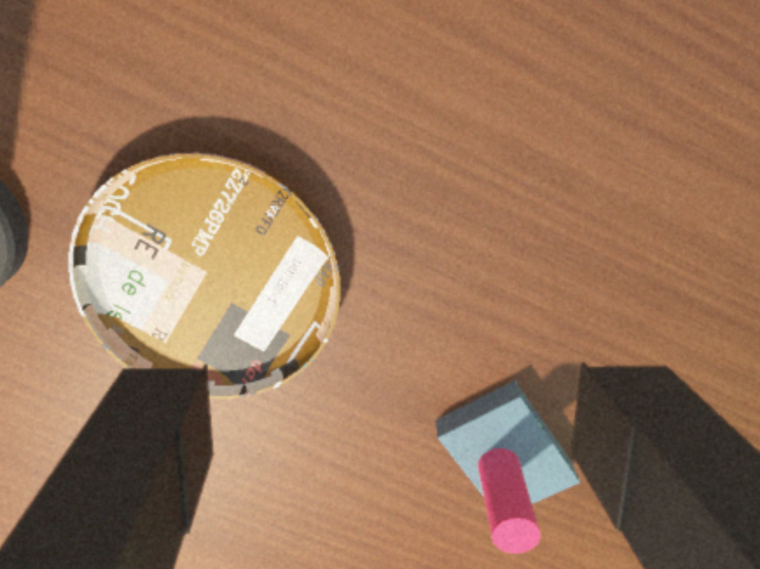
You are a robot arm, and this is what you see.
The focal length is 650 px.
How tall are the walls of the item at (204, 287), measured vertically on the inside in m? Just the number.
0.014
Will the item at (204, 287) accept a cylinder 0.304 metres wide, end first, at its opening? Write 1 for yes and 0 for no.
0
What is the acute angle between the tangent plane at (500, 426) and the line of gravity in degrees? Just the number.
90
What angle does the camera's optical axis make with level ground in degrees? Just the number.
63
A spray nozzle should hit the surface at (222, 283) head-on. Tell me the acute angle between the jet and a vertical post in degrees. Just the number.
0
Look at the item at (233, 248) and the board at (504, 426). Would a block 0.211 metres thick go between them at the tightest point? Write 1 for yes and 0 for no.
0
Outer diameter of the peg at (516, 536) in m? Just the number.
0.027
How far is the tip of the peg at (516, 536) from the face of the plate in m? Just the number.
0.059
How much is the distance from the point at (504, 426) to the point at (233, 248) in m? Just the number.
0.204
